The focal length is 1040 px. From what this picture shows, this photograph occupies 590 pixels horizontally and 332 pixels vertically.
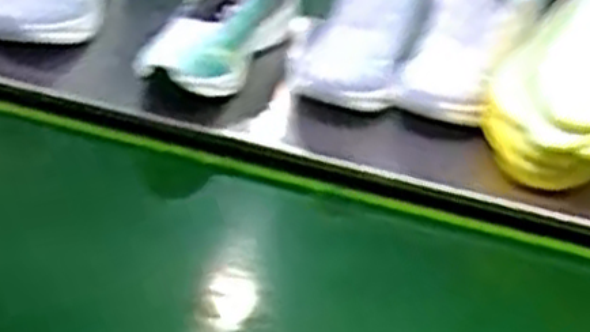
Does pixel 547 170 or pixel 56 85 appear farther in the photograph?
pixel 56 85

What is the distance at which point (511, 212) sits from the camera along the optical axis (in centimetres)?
87.2

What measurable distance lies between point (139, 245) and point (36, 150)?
16.2cm

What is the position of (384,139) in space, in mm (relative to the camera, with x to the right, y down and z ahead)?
(80, -24, 944)

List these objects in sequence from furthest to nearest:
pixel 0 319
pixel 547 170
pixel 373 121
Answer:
1. pixel 373 121
2. pixel 547 170
3. pixel 0 319

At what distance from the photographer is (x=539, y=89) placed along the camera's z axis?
894mm

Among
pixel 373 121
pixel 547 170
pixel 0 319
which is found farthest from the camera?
pixel 373 121

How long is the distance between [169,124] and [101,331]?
0.22 m

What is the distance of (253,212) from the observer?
2.872 ft

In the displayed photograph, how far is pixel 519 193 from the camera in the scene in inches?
34.57

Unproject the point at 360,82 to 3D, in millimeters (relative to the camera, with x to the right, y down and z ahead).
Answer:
(58, -74, 930)

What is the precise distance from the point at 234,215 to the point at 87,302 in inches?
5.67

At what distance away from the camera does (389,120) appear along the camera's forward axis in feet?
3.10

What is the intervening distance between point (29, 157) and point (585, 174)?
483mm

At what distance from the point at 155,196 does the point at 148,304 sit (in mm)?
109

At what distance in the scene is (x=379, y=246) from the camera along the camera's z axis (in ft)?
2.84

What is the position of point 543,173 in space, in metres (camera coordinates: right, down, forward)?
(0.201, 0.006, 0.864)

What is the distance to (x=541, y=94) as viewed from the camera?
0.89 metres

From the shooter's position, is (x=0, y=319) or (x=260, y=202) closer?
(x=0, y=319)

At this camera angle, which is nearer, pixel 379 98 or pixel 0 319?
pixel 0 319

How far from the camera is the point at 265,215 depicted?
0.87 meters

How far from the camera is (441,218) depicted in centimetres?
88.2

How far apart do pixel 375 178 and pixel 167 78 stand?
0.20 metres
